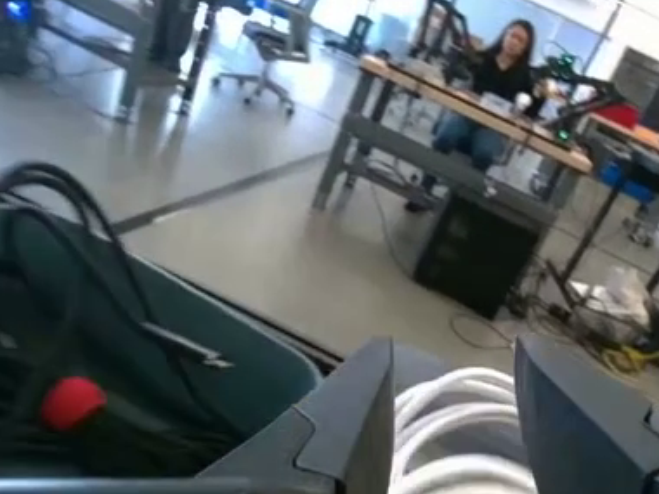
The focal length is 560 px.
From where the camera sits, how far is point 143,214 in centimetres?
251.6

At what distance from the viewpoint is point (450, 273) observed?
2.794 metres

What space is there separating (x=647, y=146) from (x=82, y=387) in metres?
3.560

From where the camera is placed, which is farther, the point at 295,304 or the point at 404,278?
the point at 404,278

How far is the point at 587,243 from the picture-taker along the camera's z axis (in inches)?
129.75

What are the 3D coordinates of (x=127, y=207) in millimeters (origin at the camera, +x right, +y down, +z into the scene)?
(-829, -164, 2512)

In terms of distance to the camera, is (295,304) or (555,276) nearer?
(295,304)

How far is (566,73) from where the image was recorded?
333.0 cm

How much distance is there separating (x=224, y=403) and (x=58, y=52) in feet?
12.477

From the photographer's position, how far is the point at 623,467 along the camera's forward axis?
6.3 cm

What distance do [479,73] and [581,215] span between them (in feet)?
4.012

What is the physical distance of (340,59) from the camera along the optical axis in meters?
5.380

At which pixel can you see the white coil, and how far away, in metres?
[458, 463], 0.279 metres

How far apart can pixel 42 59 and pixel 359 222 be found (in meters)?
2.028

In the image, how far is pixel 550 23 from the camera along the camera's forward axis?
172.13 inches

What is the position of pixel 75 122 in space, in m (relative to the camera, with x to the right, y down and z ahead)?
(-1.272, -0.632, 3.105)

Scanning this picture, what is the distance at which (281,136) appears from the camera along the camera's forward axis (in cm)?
412.2

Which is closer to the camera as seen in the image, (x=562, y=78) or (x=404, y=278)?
(x=404, y=278)
